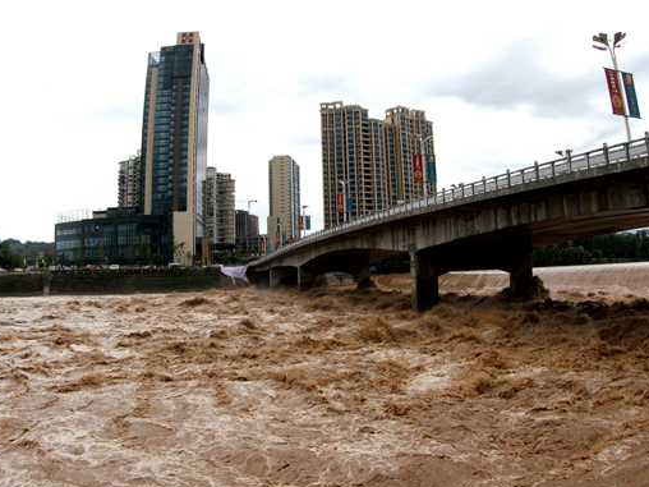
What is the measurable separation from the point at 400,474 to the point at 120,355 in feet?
57.1

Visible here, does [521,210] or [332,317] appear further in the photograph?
[332,317]

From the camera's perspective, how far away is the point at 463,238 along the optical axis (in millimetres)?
32373

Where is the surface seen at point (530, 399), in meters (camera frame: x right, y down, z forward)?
(6.13, 4.63, 13.05)

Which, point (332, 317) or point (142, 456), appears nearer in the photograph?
point (142, 456)

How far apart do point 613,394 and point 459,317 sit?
57.9 ft

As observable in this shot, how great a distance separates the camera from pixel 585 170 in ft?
68.6

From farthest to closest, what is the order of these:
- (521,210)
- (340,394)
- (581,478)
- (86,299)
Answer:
(86,299) → (521,210) → (340,394) → (581,478)

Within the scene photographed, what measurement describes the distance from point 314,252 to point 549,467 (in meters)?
49.6

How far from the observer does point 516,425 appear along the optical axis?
440 inches

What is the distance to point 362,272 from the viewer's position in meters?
63.9

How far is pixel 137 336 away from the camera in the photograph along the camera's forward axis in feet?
90.9

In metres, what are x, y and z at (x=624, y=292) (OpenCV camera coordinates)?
(29.22, 4.75, 42.53)

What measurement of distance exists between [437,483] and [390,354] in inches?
495

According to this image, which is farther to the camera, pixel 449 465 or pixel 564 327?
pixel 564 327

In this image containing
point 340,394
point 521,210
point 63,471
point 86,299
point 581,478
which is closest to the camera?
point 581,478

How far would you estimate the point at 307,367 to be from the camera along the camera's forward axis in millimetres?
18587

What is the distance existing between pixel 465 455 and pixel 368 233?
3510 cm

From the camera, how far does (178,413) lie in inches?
523

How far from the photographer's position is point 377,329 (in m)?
26.5

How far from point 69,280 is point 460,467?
276 ft

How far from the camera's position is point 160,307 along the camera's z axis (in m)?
47.7

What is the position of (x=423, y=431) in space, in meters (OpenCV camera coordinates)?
(2.50, 4.73, 11.18)
